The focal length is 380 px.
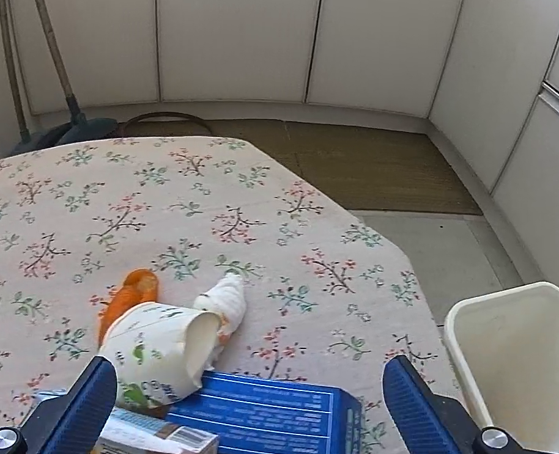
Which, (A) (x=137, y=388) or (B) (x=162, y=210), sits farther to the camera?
(B) (x=162, y=210)

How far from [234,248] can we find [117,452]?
22.6 cm

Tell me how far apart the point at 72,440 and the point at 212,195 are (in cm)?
35.3

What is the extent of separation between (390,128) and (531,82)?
53.3 centimetres

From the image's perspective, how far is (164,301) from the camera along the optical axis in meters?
0.310

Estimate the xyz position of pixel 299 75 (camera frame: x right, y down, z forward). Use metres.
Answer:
(0.060, -0.413, 0.969)

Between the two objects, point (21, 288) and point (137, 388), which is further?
point (21, 288)

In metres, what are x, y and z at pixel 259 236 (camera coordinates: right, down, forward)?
(-0.020, 0.009, 0.378)

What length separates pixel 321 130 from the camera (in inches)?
42.71

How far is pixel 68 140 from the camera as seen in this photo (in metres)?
0.708

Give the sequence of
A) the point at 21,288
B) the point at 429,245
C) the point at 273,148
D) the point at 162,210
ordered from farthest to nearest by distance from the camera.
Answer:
the point at 273,148
the point at 429,245
the point at 162,210
the point at 21,288

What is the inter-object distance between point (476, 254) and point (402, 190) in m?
0.247

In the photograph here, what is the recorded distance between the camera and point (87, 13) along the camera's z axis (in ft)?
2.429

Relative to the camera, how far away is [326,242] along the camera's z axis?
1.270 feet

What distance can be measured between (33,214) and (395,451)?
417mm

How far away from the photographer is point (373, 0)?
0.829 m

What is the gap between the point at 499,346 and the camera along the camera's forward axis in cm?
43.8

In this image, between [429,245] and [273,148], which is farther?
[273,148]

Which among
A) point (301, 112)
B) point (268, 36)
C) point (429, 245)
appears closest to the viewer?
point (429, 245)

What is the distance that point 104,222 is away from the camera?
35.8cm

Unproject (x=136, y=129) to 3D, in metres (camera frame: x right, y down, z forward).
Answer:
(-0.384, -0.273, 0.960)

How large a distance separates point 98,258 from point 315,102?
852 mm

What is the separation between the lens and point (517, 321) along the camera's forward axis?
40.5cm
